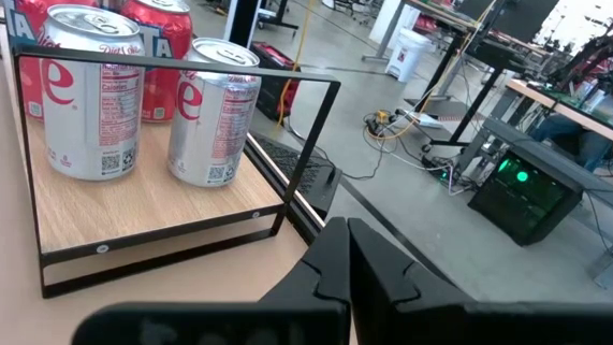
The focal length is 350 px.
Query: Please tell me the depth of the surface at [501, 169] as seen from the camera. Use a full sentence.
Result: The surface at [501, 169] is at a depth of 2449 mm.
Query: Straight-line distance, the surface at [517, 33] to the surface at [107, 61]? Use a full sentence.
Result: The Euclidean distance from the surface at [517, 33] to the surface at [107, 61] measures 3127 mm.
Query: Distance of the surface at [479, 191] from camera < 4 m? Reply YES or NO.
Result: YES
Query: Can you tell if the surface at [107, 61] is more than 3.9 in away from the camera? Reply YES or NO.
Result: YES
